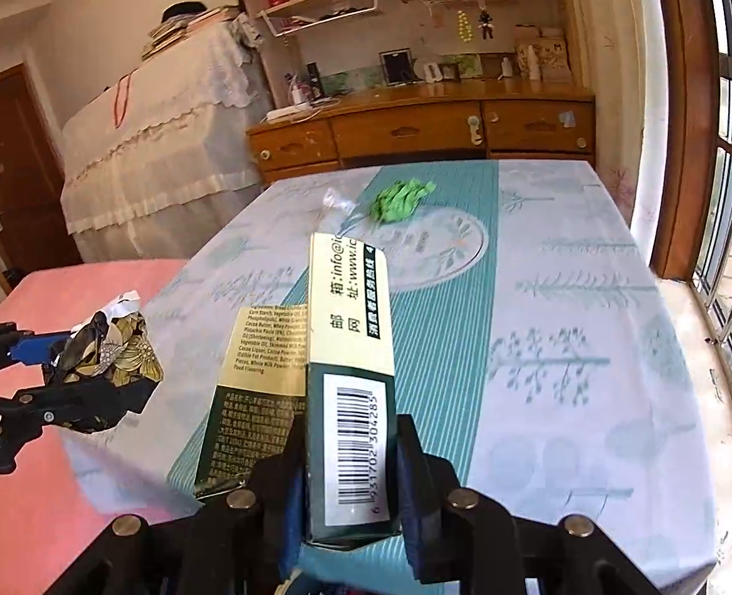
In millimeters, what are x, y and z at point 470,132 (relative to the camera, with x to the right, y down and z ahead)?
(334, -529, 1128)

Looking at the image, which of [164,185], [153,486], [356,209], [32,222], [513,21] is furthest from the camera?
[32,222]

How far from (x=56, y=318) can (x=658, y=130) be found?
174.8 cm

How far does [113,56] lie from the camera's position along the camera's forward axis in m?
1.849

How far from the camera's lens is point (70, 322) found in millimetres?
913

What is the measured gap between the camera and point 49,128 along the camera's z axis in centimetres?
250.5

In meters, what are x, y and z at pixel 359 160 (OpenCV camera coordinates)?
(-0.021, -0.489, 1.325)

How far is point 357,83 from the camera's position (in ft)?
5.402

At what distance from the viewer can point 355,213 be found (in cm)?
62.2

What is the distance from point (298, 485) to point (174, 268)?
1.059m

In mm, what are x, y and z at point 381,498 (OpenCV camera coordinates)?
(4, 53, 93)

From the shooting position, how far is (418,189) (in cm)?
56.5

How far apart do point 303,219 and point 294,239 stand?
77mm

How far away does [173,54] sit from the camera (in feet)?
4.588

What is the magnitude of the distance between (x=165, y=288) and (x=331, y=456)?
578 millimetres

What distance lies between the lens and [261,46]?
136.5 cm

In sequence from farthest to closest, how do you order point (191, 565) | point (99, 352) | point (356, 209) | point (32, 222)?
point (32, 222), point (356, 209), point (99, 352), point (191, 565)

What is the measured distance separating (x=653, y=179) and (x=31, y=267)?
4.144 meters

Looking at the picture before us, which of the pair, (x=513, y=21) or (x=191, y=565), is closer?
(x=191, y=565)

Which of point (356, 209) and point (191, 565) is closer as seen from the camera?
point (191, 565)

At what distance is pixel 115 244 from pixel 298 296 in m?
2.011

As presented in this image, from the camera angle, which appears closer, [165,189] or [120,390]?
[120,390]

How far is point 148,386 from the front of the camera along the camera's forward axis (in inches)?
6.76
